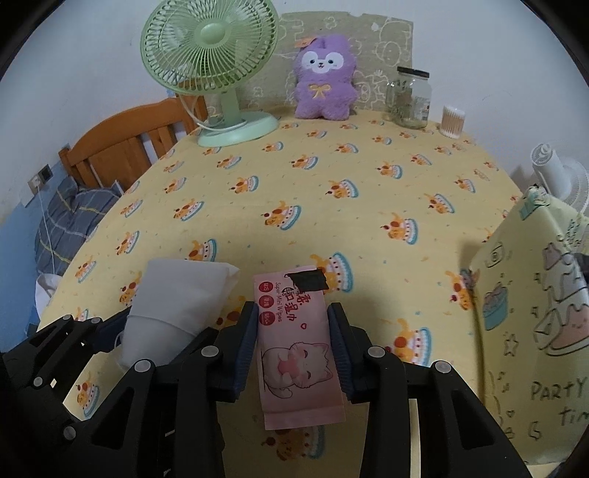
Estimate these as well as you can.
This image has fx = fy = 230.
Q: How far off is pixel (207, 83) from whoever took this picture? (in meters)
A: 0.257 m, roughly.
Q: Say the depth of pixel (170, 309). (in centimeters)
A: That's 10.8 cm.
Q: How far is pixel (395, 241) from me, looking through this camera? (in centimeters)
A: Maybe 18.5 cm.
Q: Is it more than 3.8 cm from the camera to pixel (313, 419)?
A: yes
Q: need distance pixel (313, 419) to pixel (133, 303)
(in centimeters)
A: That's roughly 11.7 cm.
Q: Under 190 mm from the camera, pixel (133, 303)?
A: yes
